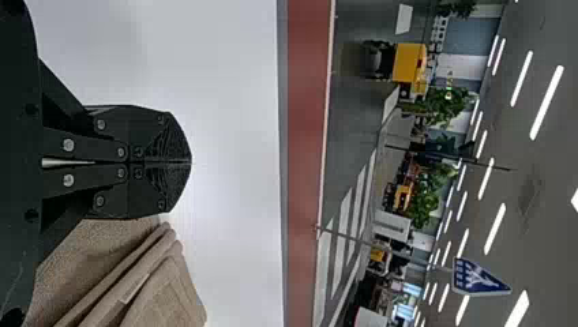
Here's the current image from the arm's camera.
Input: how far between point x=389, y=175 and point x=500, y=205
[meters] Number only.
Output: 3.70
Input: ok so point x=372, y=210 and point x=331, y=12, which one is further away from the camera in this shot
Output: point x=372, y=210
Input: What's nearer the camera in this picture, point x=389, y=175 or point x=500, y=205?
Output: point x=500, y=205
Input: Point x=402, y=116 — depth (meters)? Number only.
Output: 8.97
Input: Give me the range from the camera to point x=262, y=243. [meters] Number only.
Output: 0.54
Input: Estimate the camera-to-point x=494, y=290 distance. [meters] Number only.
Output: 2.77
